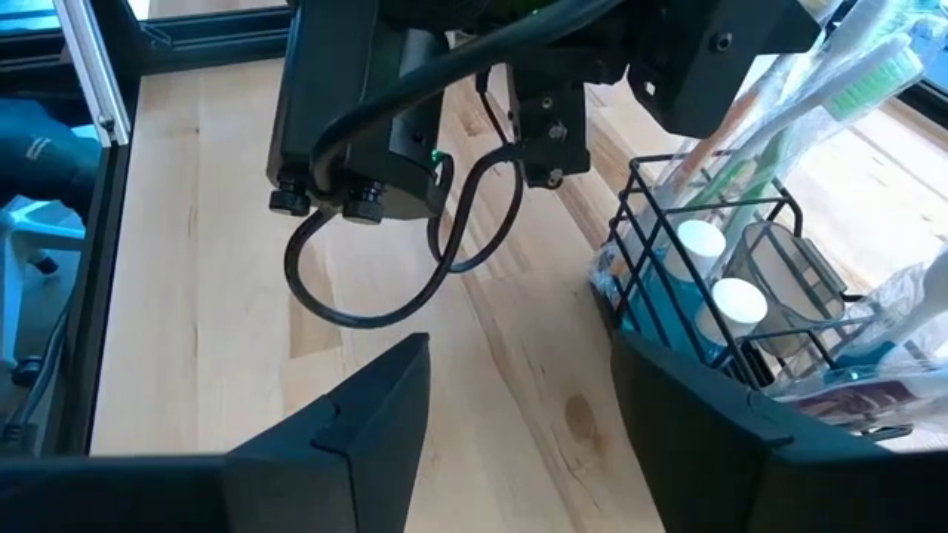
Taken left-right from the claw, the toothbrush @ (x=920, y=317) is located 11.7 centimeters right.
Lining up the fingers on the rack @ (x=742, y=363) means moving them 9.1 centimeters right and 4.5 centimeters down.
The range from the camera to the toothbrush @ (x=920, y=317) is 13.8 centimeters.
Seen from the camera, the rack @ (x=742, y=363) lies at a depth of 18.6 centimeters.
